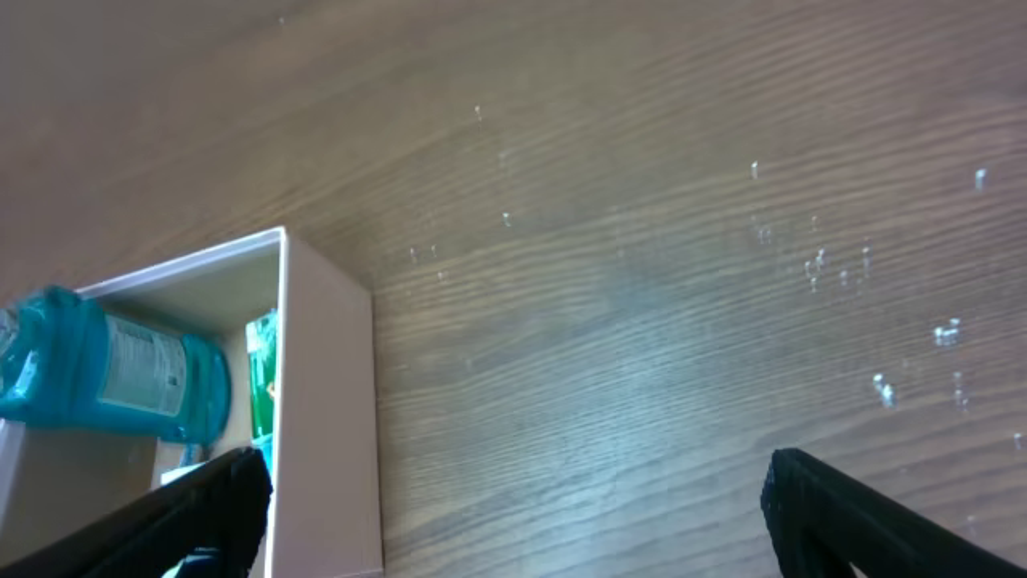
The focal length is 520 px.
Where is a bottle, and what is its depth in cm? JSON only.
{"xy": [101, 374], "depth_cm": 30.1}
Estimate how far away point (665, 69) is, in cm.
39.7
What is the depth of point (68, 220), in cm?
53.3
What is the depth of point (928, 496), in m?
0.251
